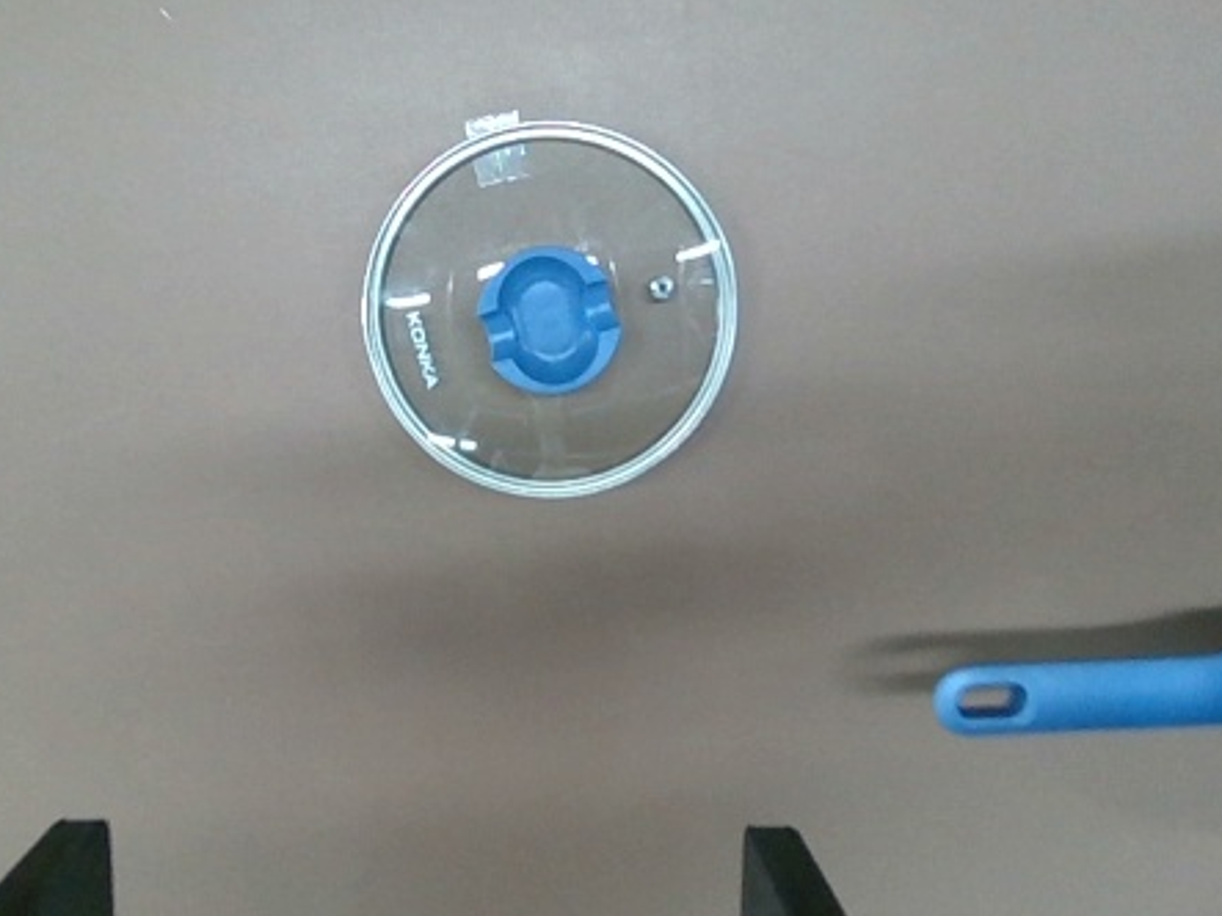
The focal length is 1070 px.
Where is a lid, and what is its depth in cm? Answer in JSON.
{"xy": [550, 293], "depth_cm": 44.4}
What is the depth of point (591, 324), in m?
0.444
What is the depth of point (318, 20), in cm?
47.4
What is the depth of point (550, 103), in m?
0.477
